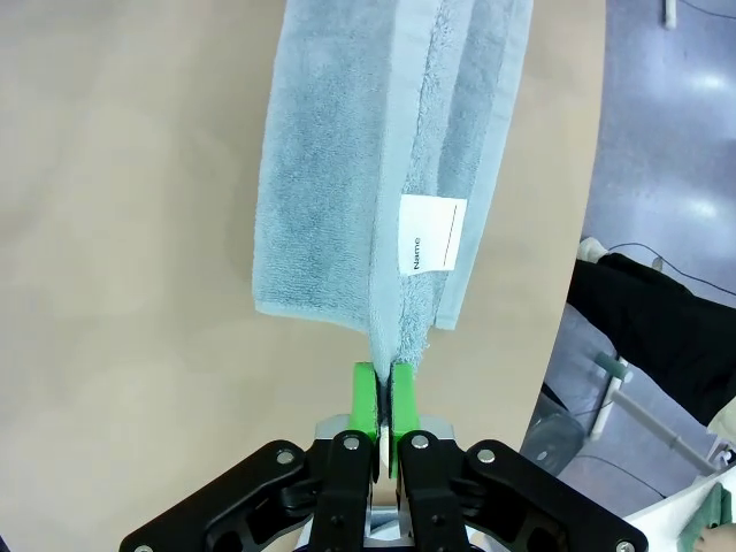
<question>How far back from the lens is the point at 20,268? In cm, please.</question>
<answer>22.9 centimeters</answer>
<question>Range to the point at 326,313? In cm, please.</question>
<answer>27.1 centimeters</answer>
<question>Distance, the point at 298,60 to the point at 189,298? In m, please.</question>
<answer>0.171 meters</answer>
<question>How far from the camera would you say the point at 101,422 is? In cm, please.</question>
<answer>27.6 centimeters</answer>
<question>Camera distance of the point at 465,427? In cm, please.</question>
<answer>35.0 centimeters</answer>
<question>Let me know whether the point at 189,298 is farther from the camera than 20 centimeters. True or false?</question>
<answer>true</answer>
